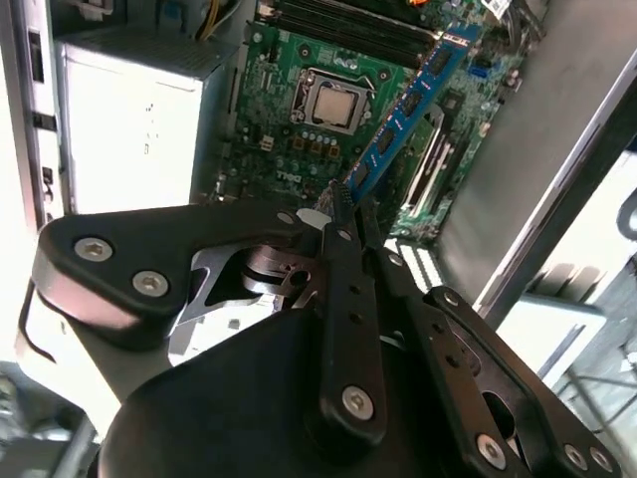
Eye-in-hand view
Operator: Which is closest to the camera between the point at (x=254, y=230) and the point at (x=481, y=71)?
[1] the point at (x=481, y=71)
[2] the point at (x=254, y=230)
Robot: [2] the point at (x=254, y=230)
Operator: Give me the range from the camera to the point at (x=340, y=57).
[1] 35.1 centimeters
[2] 49.4 centimeters
Robot: [1] 35.1 centimeters
Operator: What is the depth value of the point at (x=522, y=213)?
[1] 49.3 centimeters
[2] 31.6 centimeters
[3] 76.9 centimeters
Robot: [2] 31.6 centimeters
Operator: From this vantage point, how far off is the point at (x=407, y=189)?
[1] 122.5 centimeters
[2] 18.5 centimeters
[3] 34.7 centimeters
[4] 65.2 centimeters
Robot: [3] 34.7 centimeters
Operator: How far does the camera sit from the point at (x=342, y=79)?
[1] 36.1 centimeters
[2] 21.0 centimeters
Robot: [1] 36.1 centimeters
